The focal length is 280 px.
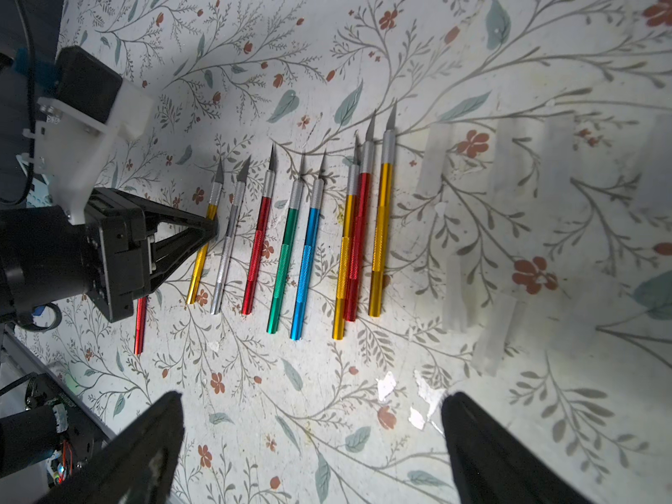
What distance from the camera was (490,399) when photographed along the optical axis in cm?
16.0

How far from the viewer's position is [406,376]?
0.179m

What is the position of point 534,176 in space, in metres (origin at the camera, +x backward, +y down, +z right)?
(-0.157, -0.038, 0.104)

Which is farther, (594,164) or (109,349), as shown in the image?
(109,349)

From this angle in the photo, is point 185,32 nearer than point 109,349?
Yes

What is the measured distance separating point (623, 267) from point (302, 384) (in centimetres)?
19.4

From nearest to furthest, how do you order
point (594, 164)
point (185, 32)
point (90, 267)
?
point (594, 164)
point (90, 267)
point (185, 32)

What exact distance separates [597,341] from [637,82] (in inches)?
4.54

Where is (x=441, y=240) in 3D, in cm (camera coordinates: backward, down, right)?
(-17.5, -0.7, 6.3)

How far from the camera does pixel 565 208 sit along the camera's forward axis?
0.151 m

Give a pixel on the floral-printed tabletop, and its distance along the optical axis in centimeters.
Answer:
(581, 65), 15.1 centimeters

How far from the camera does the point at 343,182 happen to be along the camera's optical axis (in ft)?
0.676

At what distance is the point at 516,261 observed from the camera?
158mm

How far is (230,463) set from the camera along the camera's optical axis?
0.236m

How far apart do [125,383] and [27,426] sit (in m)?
0.158

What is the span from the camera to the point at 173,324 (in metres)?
0.280

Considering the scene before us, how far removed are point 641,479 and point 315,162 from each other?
23.2 cm

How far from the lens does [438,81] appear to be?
7.13 inches
